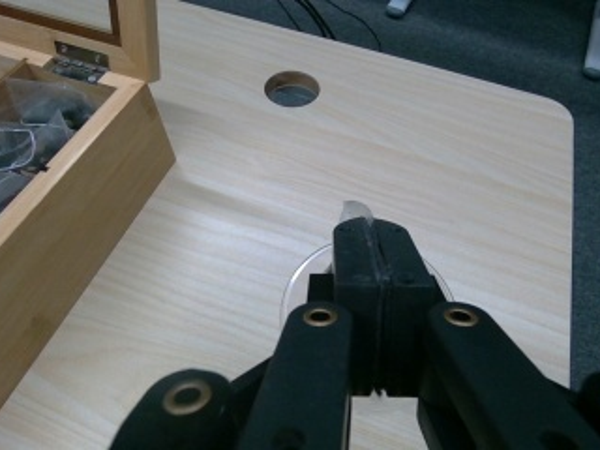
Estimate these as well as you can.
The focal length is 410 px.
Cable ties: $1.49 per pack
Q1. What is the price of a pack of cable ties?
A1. $1.49 per pack

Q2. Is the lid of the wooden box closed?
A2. No, the lid is open.

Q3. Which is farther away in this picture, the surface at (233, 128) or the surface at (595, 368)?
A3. The surface at (595, 368) lies farther out.

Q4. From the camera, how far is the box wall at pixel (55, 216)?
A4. Close to 22.4 cm.

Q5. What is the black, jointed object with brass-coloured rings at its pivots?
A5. It is a robotic gripper with its jaws closed together.

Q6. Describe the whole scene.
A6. A black gripper reaches over a pale wood-grain table, with a clear, round-rimmed object partly hidden behind its jaws. On the left is an open wooden box holding clear plastic bags, and the table has a round hole in it. Dark carpet and some cables can be seen beyond the table edge.

